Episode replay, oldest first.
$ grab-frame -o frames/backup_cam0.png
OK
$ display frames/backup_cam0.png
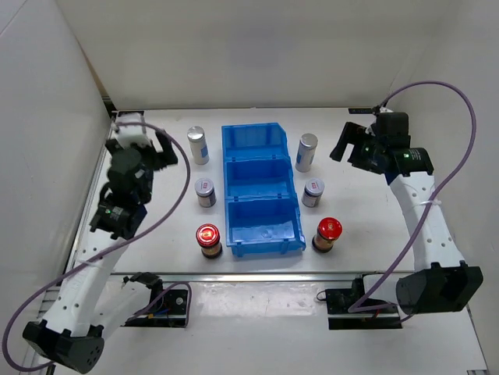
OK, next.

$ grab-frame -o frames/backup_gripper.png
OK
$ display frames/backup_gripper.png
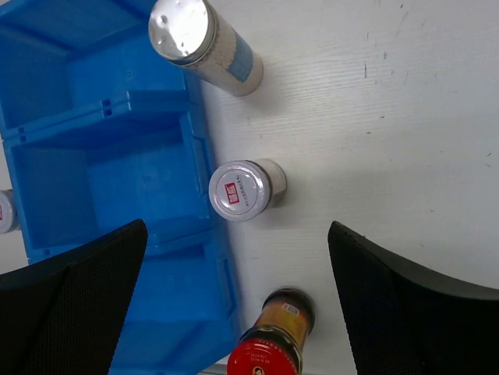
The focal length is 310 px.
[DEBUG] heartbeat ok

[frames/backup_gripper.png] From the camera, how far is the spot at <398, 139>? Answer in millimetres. ~335 mm.
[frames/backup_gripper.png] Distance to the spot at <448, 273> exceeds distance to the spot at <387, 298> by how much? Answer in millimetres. ~248 mm.
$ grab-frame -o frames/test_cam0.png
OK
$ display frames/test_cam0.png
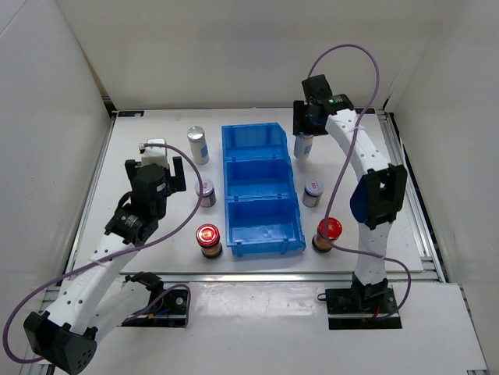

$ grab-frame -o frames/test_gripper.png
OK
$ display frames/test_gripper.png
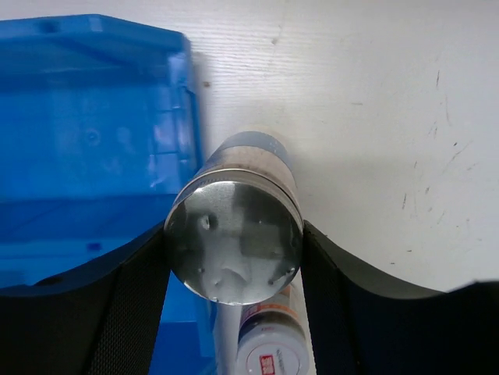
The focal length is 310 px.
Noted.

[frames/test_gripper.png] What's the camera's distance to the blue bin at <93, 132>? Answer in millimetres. ~304 mm.
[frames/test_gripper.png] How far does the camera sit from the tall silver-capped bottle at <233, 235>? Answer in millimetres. ~123 mm.
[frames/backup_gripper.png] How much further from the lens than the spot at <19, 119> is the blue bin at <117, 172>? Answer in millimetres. ~71 mm.
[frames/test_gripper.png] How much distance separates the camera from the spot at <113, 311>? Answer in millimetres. ~83 mm.
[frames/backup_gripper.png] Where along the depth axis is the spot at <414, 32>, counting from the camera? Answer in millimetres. ~319 mm.
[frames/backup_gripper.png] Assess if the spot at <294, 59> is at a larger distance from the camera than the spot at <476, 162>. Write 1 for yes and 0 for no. 1
